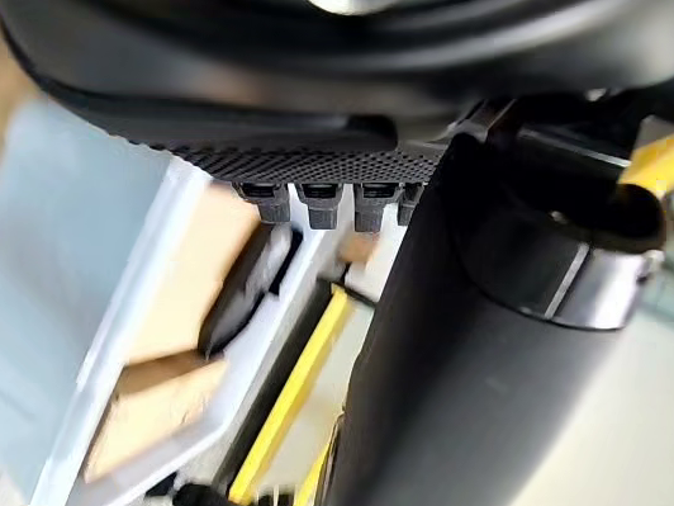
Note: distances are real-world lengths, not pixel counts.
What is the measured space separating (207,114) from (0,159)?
579mm

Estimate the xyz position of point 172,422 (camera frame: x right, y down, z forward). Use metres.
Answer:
(-0.289, 0.302, 0.687)

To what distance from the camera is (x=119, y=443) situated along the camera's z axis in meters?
0.573

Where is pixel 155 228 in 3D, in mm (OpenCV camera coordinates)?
(-170, -22, 368)

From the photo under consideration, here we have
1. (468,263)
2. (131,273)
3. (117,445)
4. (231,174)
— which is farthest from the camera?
(117,445)

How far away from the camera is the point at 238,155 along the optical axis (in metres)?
0.085

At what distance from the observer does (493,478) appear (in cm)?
5.9

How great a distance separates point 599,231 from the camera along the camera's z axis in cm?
4.5

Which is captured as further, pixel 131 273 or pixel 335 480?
pixel 131 273

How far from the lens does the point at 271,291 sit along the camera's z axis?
2.432ft

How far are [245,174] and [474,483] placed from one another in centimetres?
8.4

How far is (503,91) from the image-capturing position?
48 mm

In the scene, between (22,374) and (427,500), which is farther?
(22,374)

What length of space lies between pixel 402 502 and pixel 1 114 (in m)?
0.636

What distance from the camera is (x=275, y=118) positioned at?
55mm

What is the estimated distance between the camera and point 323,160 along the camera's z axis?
0.087 metres

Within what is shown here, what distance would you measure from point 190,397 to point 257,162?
0.708 m

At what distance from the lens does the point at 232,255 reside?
25.08 inches

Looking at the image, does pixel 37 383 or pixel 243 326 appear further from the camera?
pixel 243 326

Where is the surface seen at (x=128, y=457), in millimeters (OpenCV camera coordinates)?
(-326, 322, 611)

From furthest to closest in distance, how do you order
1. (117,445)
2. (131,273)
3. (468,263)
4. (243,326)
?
(243,326) → (117,445) → (131,273) → (468,263)

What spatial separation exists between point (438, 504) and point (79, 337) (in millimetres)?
436

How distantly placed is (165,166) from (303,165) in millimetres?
330
